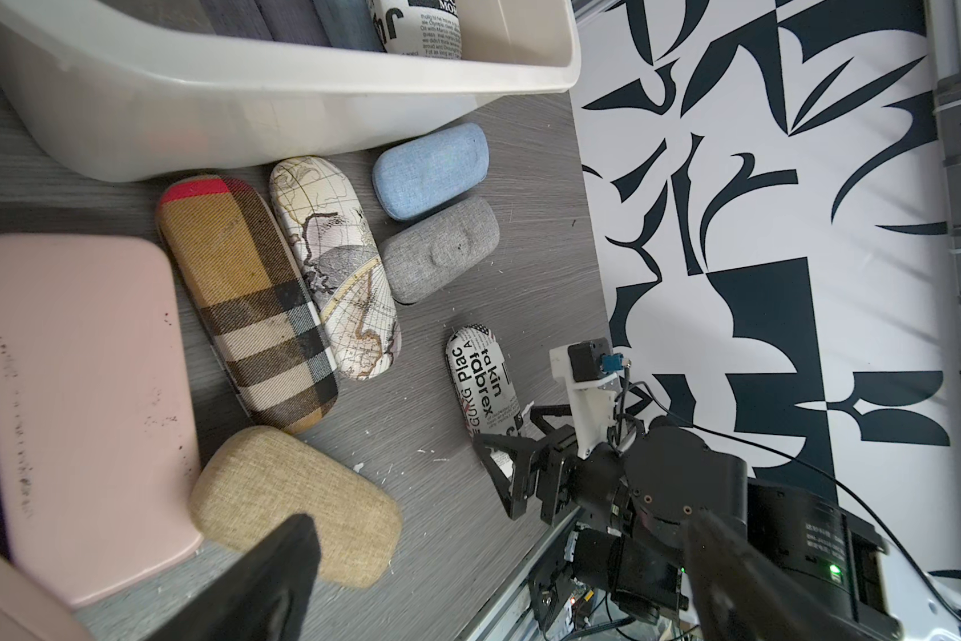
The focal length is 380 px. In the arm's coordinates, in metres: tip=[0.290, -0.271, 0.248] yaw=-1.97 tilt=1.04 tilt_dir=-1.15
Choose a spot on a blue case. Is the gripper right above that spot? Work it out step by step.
Blue case: at (422, 172)
Going straight down, the gripper lands at: (246, 469)
Error right in the picture ~ 0.114 m
Error up in the picture ~ 0.222 m
Picture right, in the arm's axes = (cos(yaw), sin(yaw)) = (cos(-1.97), sin(-1.97)) = (-0.389, -0.921)
Picture up, in the arm's axes = (-sin(yaw), cos(yaw)) = (0.921, -0.389)
Move = error right * picture right + error up * picture up = 0.114 * (-0.389, -0.921) + 0.222 * (0.921, -0.389) = (0.160, -0.191) m
Goal = tip + move = (0.290, -0.271) + (0.160, -0.191) = (0.450, -0.462) m
Length of the move = sqrt(0.160**2 + (-0.191)**2) = 0.249 m
Lined up (within 0.02 m)? 0.249 >= 0.02, so no
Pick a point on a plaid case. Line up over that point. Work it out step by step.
Plaid case: at (217, 225)
Going straight down, the gripper lands at: (246, 469)
Error right in the picture ~ -0.028 m
Error up in the picture ~ 0.125 m
Picture right, in the arm's axes = (cos(yaw), sin(yaw)) = (cos(-1.97), sin(-1.97)) = (-0.389, -0.921)
Picture up, in the arm's axes = (-sin(yaw), cos(yaw)) = (0.921, -0.389)
Move = error right * picture right + error up * picture up = -0.028 * (-0.389, -0.921) + 0.125 * (0.921, -0.389) = (0.126, -0.023) m
Goal = tip + move = (0.290, -0.271) + (0.126, -0.023) = (0.416, -0.294) m
Length of the move = sqrt(0.126**2 + (-0.023)**2) = 0.128 m
Lined up before moving (within 0.02 m)? 0.128 >= 0.02, so no
